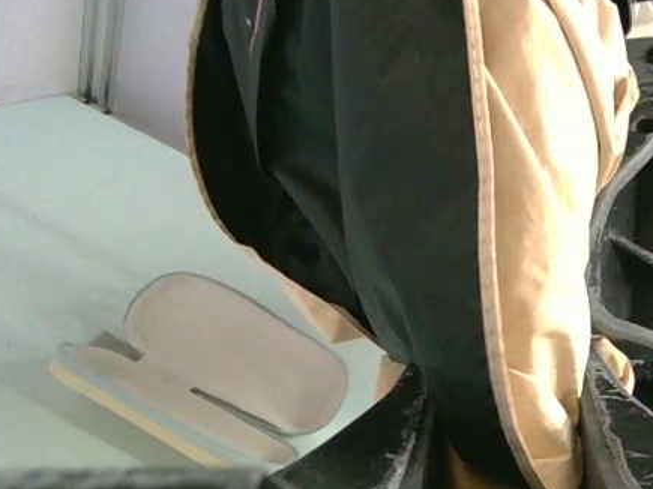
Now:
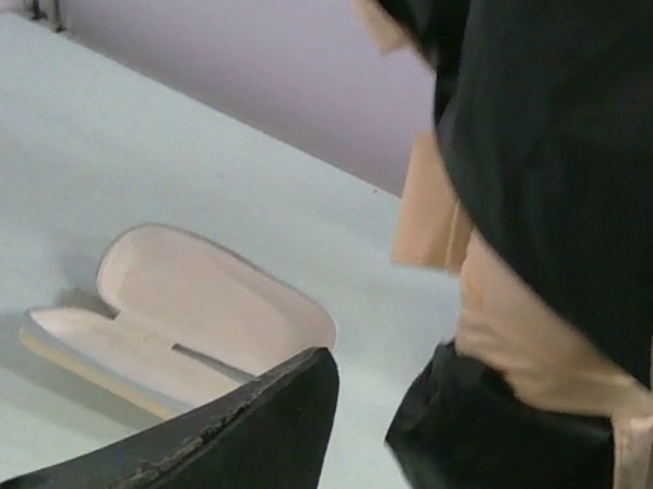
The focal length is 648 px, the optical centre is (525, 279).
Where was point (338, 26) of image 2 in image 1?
hidden
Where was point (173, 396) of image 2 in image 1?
[198, 433]
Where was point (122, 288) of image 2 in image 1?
[148, 332]
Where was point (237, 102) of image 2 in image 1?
hidden
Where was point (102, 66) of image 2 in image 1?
[143, 144]
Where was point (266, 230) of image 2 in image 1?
[284, 292]
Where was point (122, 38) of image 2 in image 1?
[162, 121]
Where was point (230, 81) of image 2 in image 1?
hidden
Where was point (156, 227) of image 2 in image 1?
[186, 276]
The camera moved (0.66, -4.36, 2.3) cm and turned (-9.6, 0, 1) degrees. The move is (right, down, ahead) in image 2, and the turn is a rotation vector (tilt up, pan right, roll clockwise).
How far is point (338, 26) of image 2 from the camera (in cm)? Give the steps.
Same point in image 1: hidden, so can't triangulate
Depth ≈ 70.0 cm
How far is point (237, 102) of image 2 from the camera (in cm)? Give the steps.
Same point in image 1: hidden, so can't triangulate
Depth ≈ 76.5 cm
